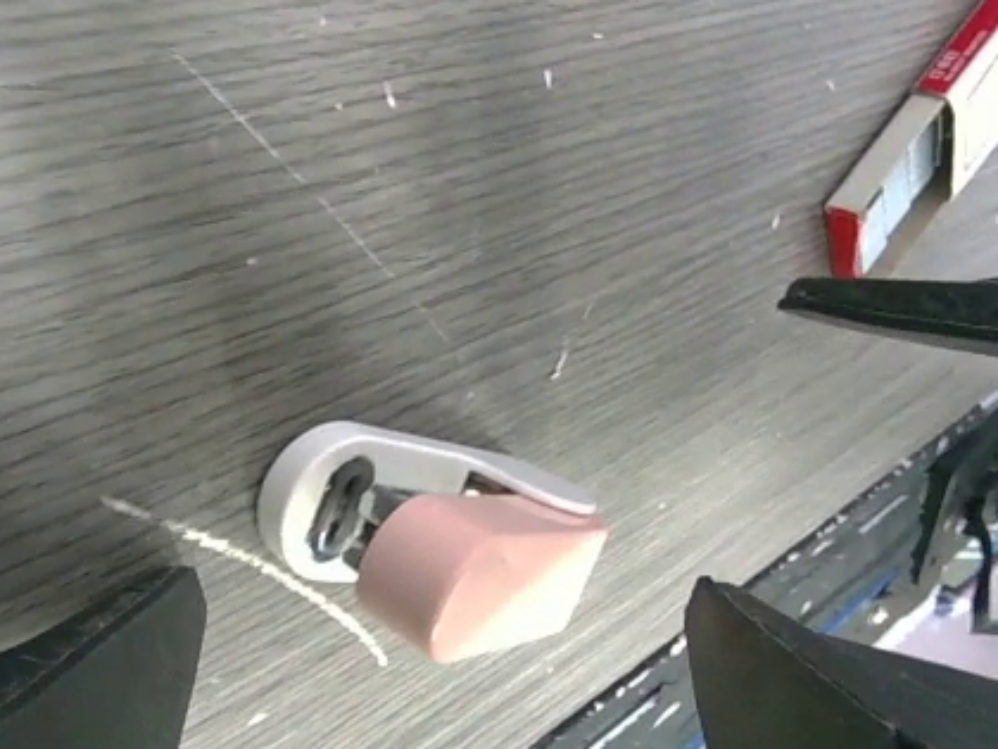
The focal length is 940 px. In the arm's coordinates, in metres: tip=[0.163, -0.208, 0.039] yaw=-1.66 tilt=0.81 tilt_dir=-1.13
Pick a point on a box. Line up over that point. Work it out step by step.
Box: at (984, 77)
Where the gripper would land: (440, 589)
Error right in the image ~ 0.206 m
Error up in the image ~ 0.066 m
Image right, in the arm's axes = (cos(yaw), sin(yaw)) = (cos(-1.66), sin(-1.66)) = (-0.089, -0.996)
Image up, in the arm's axes = (-sin(yaw), cos(yaw)) = (0.996, -0.089)
Move = error right * image right + error up * image up = 0.206 * (-0.089, -0.996) + 0.066 * (0.996, -0.089) = (0.047, -0.211) m
Target = tip + move = (0.163, -0.208) + (0.047, -0.211) = (0.210, -0.419) m
Length of the move = sqrt(0.047**2 + (-0.211)**2) = 0.216 m
Lined up before the move (within 0.02 m)? 0.216 >= 0.02, so no
